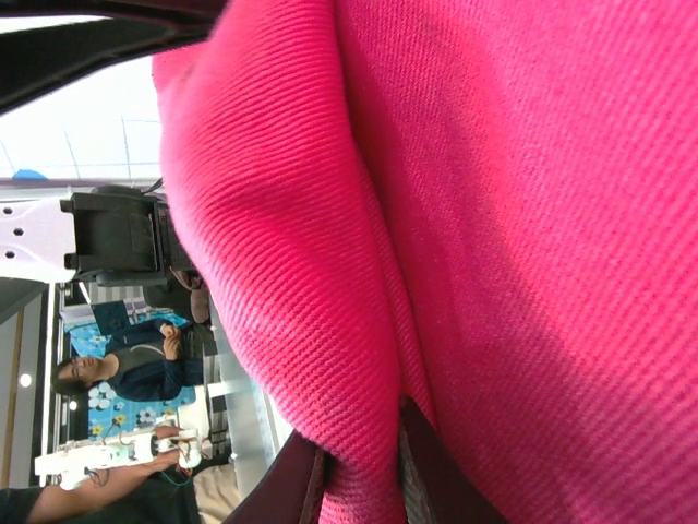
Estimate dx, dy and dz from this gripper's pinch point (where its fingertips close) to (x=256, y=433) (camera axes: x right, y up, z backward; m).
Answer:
(-0.108, -0.152, -0.374)

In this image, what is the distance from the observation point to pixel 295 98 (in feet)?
0.304

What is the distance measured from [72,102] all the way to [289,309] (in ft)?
2.245

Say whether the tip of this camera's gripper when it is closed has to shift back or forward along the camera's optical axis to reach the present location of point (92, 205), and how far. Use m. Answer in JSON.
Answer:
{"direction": "forward", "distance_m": 0.268}

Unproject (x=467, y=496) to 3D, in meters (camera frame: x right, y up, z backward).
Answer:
(0.017, -0.034, -0.063)

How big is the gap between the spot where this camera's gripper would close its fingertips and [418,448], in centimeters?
2.3

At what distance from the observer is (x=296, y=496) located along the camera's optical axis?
0.205 ft

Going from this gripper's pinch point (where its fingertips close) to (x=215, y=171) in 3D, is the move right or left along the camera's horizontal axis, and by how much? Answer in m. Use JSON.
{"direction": "left", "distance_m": 0.030}

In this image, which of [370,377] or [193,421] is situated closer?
[370,377]

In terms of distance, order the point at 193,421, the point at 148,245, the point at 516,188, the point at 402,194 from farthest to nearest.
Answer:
the point at 193,421, the point at 148,245, the point at 402,194, the point at 516,188

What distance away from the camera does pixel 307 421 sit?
7.8cm

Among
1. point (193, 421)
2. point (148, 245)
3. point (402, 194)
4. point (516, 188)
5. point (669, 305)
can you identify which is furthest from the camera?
point (193, 421)

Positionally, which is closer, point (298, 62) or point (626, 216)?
point (626, 216)

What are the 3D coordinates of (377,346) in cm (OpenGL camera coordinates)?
(0.5, -1.7, -8.7)

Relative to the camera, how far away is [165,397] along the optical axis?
2.940m

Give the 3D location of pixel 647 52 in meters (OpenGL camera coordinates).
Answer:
(0.044, 0.031, -0.063)

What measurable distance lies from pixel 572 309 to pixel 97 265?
380 millimetres

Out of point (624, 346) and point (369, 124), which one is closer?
point (624, 346)

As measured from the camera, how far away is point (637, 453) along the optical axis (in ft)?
0.233

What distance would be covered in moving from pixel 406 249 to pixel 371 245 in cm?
1.8

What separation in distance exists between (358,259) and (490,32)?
0.054 metres

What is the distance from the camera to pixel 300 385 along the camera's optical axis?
80 millimetres

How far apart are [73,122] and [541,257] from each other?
729 mm

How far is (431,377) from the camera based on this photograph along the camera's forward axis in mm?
110

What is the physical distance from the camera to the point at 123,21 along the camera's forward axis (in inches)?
4.39

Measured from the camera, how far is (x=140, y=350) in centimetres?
283.9

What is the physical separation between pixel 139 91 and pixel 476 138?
65.7 cm
